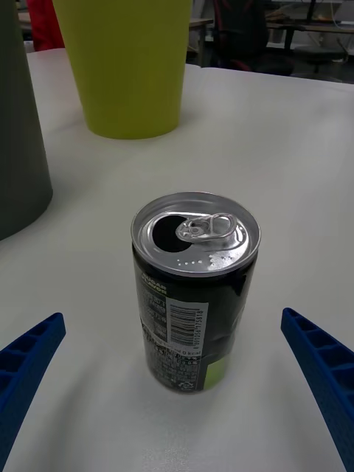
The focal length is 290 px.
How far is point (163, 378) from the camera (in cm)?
16.2
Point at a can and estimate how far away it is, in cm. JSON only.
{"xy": [195, 288], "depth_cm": 10.3}
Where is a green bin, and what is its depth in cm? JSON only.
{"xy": [125, 62], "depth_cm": 37.0}
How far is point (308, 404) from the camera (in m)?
0.164
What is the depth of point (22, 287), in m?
0.226
